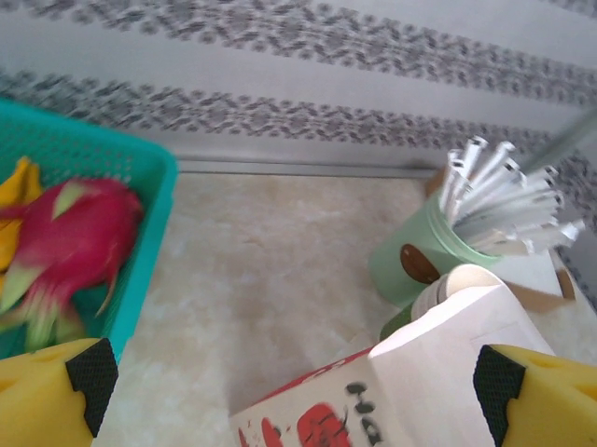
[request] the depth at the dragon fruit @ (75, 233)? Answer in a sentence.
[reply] Seen from the camera, the dragon fruit @ (75, 233) lies at a depth of 12 inches.
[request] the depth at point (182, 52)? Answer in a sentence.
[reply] Seen from the camera, point (182, 52) lies at a depth of 16 inches.
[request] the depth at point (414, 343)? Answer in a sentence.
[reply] Seen from the camera, point (414, 343) lies at a depth of 7 inches.
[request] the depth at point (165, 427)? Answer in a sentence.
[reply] Seen from the camera, point (165, 427) lies at a depth of 14 inches.
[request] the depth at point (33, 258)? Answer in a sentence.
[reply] Seen from the camera, point (33, 258) lies at a depth of 12 inches.
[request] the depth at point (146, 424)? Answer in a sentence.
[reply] Seen from the camera, point (146, 424) lies at a depth of 13 inches.
